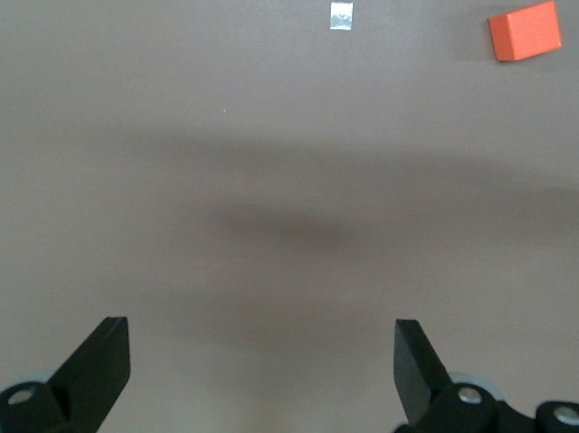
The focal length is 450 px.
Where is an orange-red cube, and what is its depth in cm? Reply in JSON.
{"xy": [524, 32], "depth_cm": 46.8}
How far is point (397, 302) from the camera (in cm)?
58.6
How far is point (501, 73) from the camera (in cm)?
52.3
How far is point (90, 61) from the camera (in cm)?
53.3
